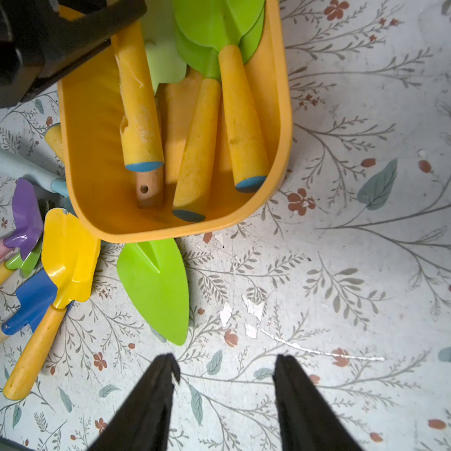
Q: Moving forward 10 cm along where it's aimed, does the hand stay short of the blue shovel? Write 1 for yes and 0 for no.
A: 1
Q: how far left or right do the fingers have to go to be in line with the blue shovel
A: About 22.6 cm to the left, I think.
